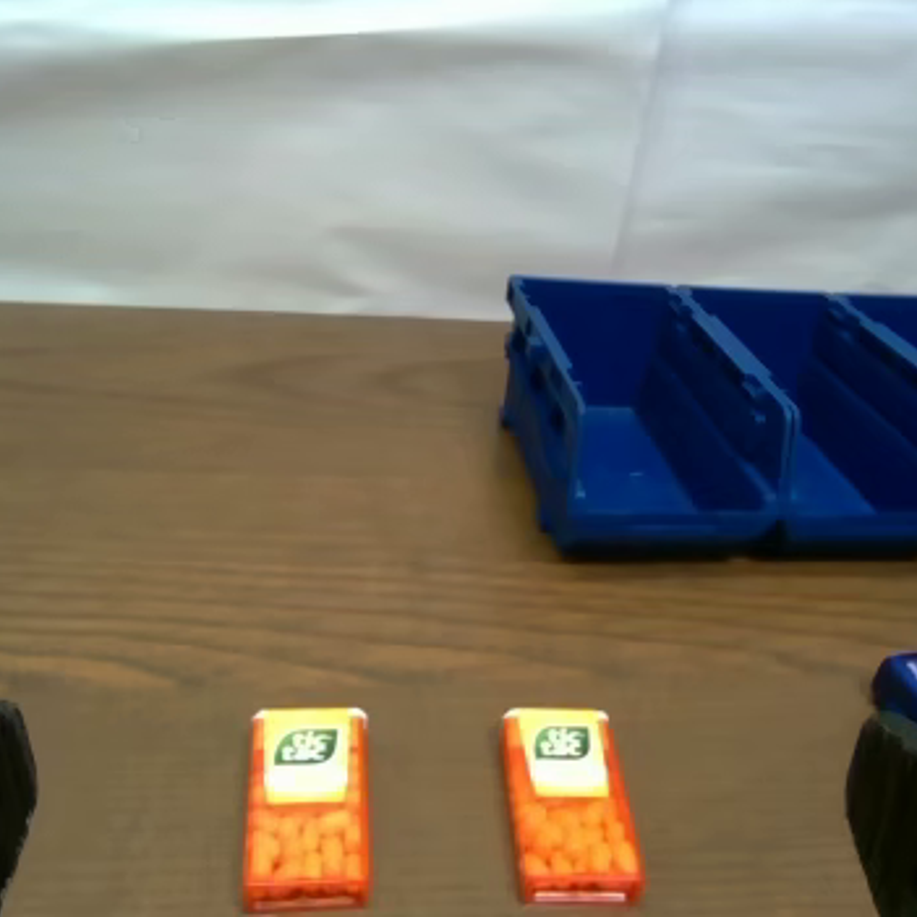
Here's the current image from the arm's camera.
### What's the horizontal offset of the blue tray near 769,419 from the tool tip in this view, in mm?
right: 134

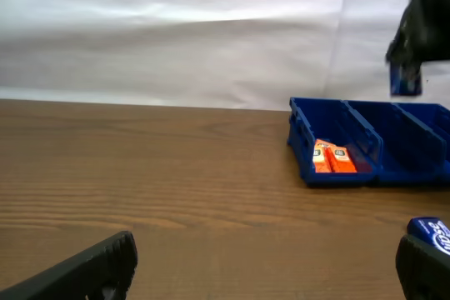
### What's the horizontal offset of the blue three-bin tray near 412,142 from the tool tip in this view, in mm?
right: 223

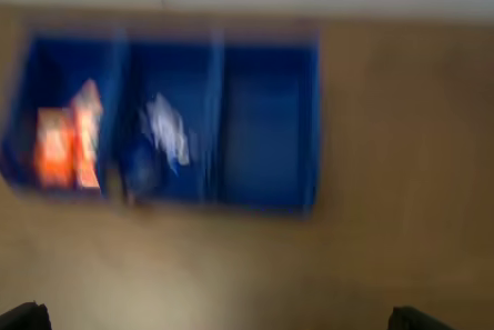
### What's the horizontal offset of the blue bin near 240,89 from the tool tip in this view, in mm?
right: 14

